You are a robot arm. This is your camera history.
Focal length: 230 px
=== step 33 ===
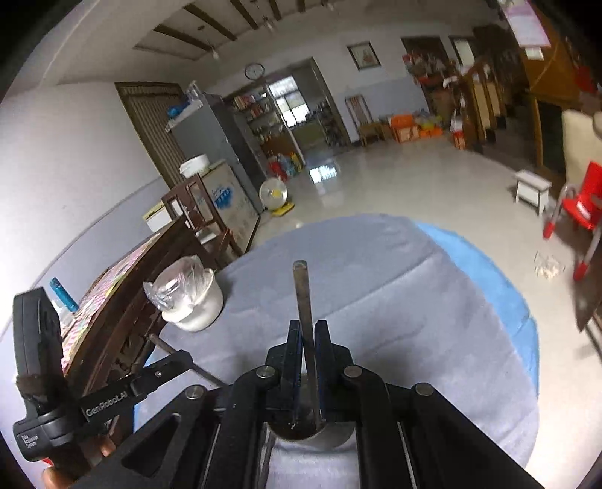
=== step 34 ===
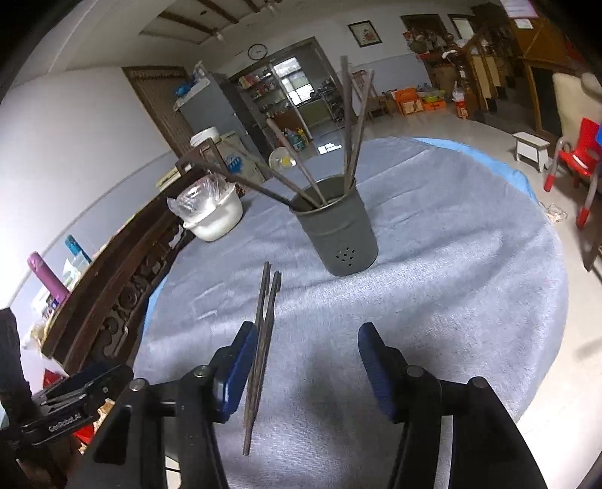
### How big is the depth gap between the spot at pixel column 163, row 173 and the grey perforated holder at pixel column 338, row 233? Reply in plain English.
The gap is 5.3 ft.

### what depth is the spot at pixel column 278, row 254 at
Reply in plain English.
Its depth is about 1.2 ft.

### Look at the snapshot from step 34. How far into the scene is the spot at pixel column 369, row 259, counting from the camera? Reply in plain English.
0.9 ft, roughly.

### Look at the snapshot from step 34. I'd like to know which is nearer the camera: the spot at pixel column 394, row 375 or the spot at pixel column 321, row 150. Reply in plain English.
The nearer one is the spot at pixel column 394, row 375.

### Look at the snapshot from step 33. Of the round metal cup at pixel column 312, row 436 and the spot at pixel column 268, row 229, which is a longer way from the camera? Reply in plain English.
The spot at pixel column 268, row 229, it's more distant.

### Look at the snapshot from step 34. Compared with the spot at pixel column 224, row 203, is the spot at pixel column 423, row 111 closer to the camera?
Nope

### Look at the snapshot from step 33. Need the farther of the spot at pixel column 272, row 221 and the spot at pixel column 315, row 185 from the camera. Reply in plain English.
Farther: the spot at pixel column 315, row 185

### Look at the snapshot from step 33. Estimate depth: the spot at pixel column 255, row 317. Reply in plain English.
It's 1.6 ft away.

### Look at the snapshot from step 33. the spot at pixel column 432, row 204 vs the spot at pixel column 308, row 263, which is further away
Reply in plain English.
the spot at pixel column 432, row 204

